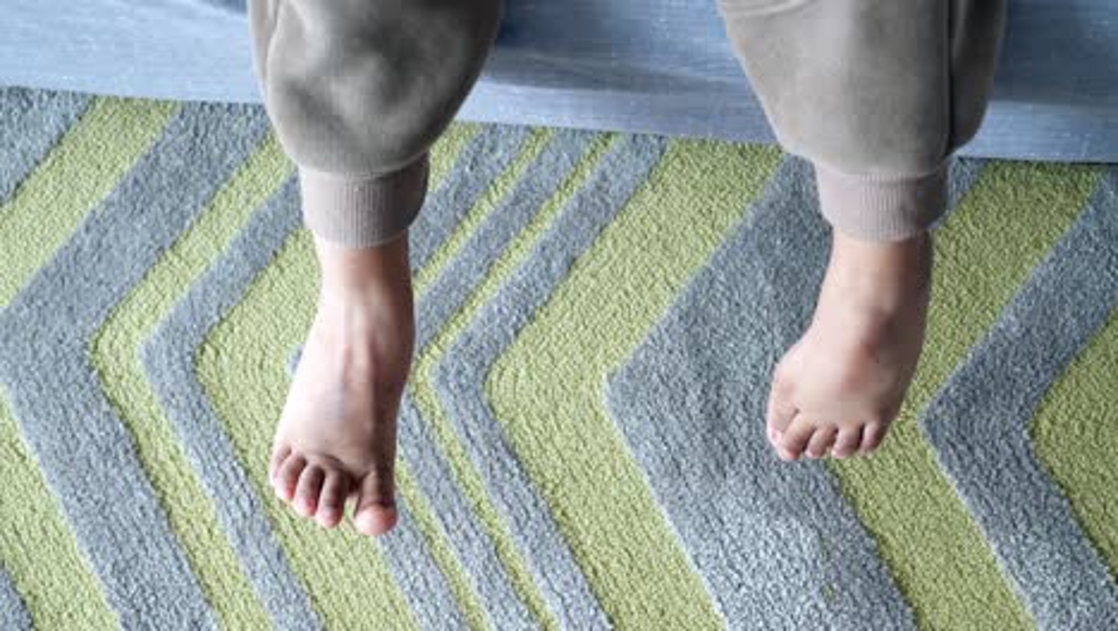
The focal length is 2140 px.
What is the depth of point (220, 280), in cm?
132.8
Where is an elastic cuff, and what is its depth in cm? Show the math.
Pixel: (882, 201)
Opposite edges: (820, 201), (944, 204)
Apparent size = √((944 - 820)² + (204 - 201)²) = 124 px
Actual size ≈ 6.2 cm
Distance = focal length × actual size / apparent size = 2140 × 6.2 / 124 = 107.0 cm
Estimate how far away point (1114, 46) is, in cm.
108.9
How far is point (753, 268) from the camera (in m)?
1.304
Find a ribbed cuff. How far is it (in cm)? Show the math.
Pixel: (364, 204)
Opposite edges: (304, 211), (426, 194)
Apparent size = √((426 - 304)² + (211 - 194)²) = 123 px
Actual size ≈ 6.3 cm
Distance = focal length × actual size / apparent size = 2140 × 6.3 / 123 = 109.6 cm
